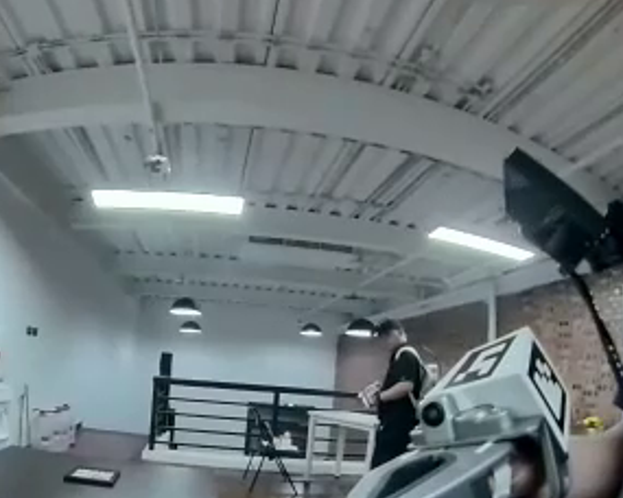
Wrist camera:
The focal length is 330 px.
- Along the viewing direction, how far away is point <112, 448>? Use a full sentence.
- The scene depth at point <112, 448> is 2.97 meters.
- Guess how far point <193, 457> is from the lens. Use a full sentence.
- Along the camera's viewing axis, point <193, 457> is 3.01 meters out.
- Please determine whether point <130, 250> is closer to the camera than point <38, 261>. Write 1 for yes and 0 for no.
- 0
- depth of point <466, 295>
Use a full sentence.
- The distance between the lens and point <466, 295> is 5.14 meters.
- Need depth of point <149, 276> from the camera. Use a full sentence.
- Along the camera's viewing axis, point <149, 276> is 4.87 meters out.
- Can you estimate how far point <130, 250> is from point <84, 363>? Use a full sentence.
- The direct distance between point <84, 363> and point <130, 250> works out to 1.92 meters.
- Point <84, 363> — depth? Use a full sentence.
- The range from the camera to point <84, 363> is 3.67 meters.
